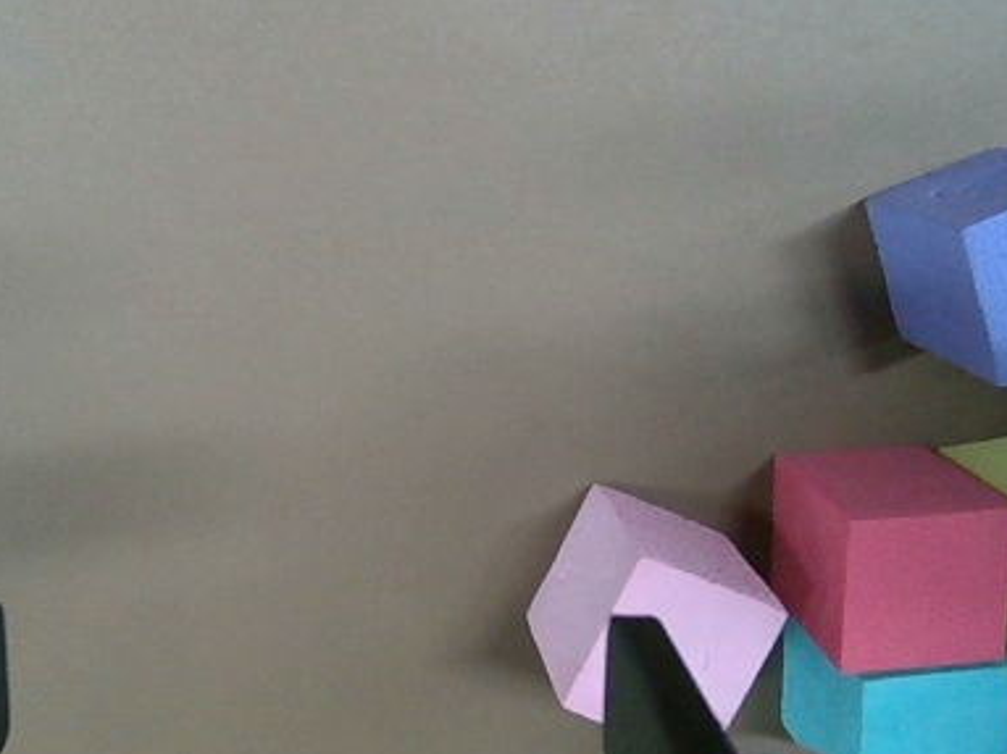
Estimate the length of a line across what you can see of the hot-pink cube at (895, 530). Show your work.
True size ~ 8.3 cm
Opposite edges: (895, 447), (895, 668)
Size in the image = 668 - 447 = 221 px
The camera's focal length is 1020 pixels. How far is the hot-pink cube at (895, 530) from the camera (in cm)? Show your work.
Distance from the camera = focal length * true size / size in the image = 1020 * 8.3 / 221 = 38.3 cm
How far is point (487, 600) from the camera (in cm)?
40.8
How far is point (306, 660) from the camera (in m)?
0.41
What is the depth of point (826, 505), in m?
0.36
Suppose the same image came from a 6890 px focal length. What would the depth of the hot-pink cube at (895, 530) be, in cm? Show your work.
Distance from the camera = focal length * true size / size in the image = 6890 * 8.3 / 221 = 258.8 cm
